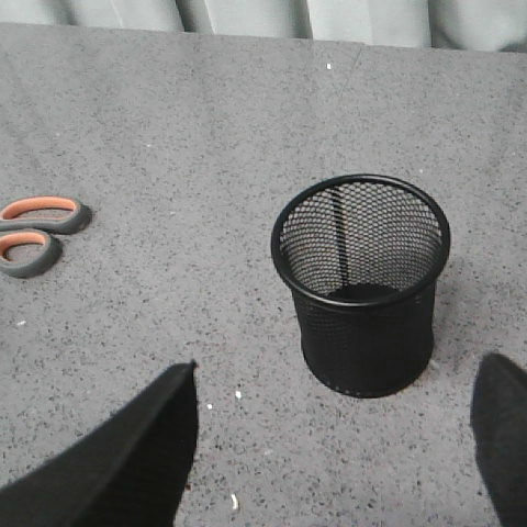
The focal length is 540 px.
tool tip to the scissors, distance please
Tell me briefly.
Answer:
Around 40.2 centimetres, I'd say.
